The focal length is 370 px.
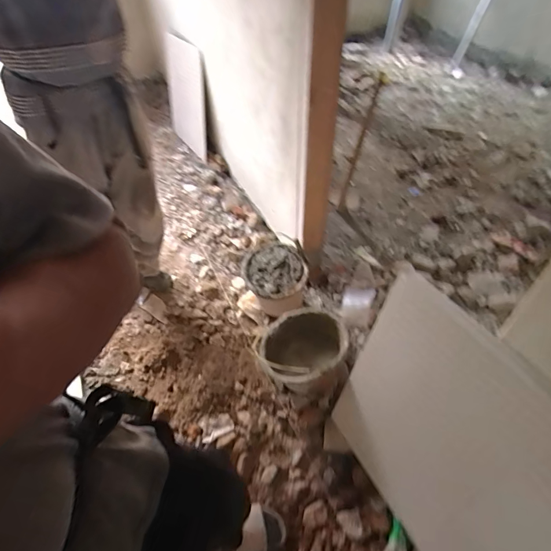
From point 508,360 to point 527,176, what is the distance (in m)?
1.792

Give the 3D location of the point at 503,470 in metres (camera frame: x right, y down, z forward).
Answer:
(0.461, 0.394, 0.742)

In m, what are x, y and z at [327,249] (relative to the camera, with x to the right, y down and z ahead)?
(0.251, -0.128, 1.781)

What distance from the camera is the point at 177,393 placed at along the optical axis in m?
1.284

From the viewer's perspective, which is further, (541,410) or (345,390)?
(345,390)

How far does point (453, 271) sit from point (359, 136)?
1.223m

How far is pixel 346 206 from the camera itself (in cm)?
199.5

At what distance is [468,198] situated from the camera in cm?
197.9

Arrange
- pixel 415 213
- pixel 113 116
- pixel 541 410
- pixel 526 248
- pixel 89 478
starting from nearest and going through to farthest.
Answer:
pixel 89 478, pixel 541 410, pixel 113 116, pixel 526 248, pixel 415 213

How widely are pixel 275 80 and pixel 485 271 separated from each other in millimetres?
1208

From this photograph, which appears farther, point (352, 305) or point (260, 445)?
point (352, 305)

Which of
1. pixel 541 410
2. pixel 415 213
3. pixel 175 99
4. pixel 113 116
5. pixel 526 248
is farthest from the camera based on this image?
pixel 175 99

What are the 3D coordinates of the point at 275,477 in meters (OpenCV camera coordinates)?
(-0.001, 0.610, 1.108)

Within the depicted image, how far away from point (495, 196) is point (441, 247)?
519 mm

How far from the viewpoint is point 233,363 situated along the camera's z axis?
1.352m

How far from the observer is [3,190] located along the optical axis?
0.179m

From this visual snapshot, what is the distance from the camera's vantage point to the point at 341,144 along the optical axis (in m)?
2.390

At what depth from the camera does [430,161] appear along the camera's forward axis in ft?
7.320

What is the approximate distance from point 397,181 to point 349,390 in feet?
4.416

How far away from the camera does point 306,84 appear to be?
107.0 centimetres

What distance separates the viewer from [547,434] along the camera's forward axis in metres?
0.662

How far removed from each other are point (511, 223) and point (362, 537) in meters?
1.533

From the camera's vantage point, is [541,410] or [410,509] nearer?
[541,410]
